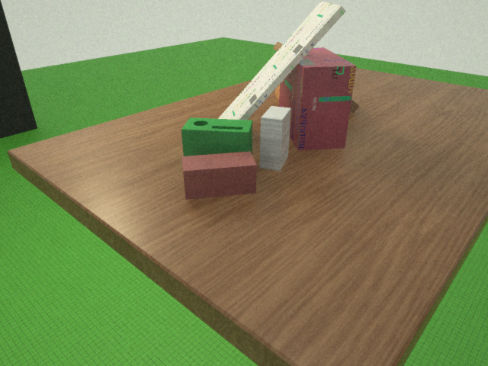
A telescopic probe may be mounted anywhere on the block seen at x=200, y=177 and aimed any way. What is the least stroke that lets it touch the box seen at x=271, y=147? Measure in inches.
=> 1.1
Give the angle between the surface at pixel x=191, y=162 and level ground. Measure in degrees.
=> 0
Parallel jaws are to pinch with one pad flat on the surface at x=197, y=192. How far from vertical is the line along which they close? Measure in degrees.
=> 90
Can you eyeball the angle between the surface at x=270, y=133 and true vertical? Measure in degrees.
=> 0
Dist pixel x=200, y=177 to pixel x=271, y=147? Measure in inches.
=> 4.0
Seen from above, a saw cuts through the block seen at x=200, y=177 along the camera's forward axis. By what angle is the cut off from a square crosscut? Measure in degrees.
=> 10
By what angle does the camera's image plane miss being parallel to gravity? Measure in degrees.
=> 30
